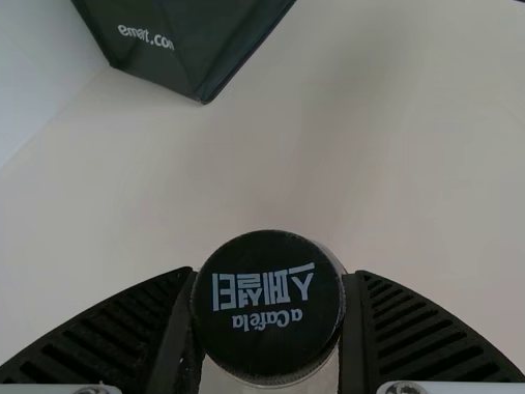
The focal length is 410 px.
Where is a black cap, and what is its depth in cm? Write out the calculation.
Location: (267, 298)
Endpoints: (247, 380), (286, 232)
Span in pixels = √((286 - 247)² + (380 - 232)²) = 153 px
True span ≈ 3.9 cm
Distance from the camera = focal length × true span / span in pixels = 410 × 3.9 / 153 = 10.5 cm
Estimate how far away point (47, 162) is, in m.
0.387
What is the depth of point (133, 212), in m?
0.357
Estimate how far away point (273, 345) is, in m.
0.099
